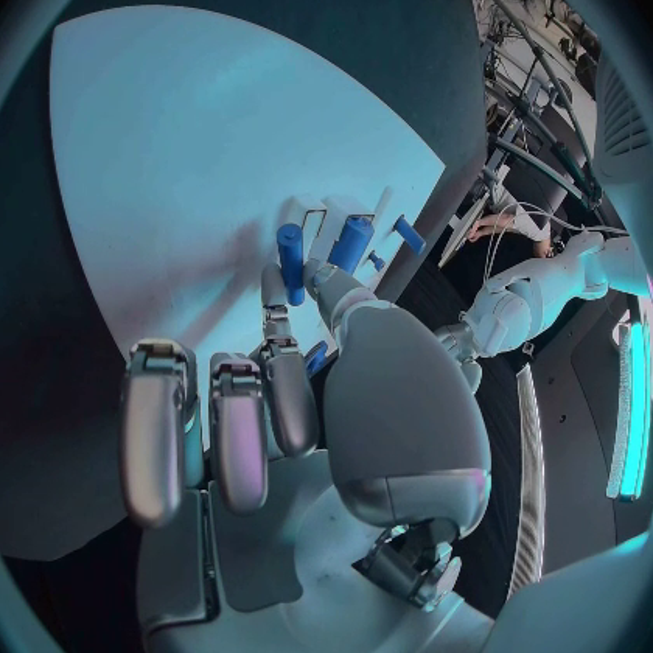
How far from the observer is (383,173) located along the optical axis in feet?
0.538

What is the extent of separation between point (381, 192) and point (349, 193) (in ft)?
0.167

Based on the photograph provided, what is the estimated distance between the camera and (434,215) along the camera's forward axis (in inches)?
15.53

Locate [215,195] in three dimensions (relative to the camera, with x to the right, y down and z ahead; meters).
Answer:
(-0.050, -0.048, 0.080)

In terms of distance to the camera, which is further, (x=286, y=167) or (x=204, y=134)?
(x=286, y=167)

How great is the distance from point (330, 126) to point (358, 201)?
0.064m

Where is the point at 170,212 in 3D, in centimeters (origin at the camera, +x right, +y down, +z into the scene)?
(-6.5, -3.9, 6.8)

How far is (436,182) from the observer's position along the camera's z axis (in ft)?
0.899

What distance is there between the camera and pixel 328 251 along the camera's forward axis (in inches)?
5.99

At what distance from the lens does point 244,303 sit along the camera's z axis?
145mm

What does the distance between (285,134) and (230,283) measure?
77 millimetres

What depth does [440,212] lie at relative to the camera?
0.421 m

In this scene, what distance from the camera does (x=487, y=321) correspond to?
0.299 meters

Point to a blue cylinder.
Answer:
[289, 260]

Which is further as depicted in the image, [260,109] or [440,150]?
[440,150]

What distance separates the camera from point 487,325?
0.975 feet

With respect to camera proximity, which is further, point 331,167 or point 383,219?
point 383,219

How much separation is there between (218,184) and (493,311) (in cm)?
39.6
